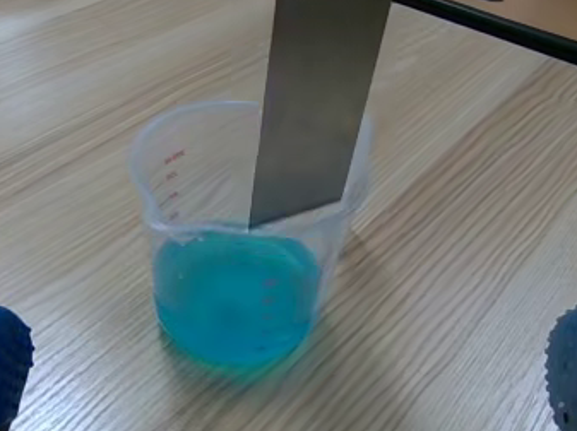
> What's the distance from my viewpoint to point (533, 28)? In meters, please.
0.635 m from the camera.
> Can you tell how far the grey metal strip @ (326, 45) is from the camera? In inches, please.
Looks like 8.7 in.
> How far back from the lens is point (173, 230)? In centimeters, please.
The depth is 24.1 cm.
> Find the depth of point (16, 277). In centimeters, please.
I'd estimate 31.8 cm.
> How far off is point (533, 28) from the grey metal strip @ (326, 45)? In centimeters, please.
It's about 47.3 cm.
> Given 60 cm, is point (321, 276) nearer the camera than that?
yes
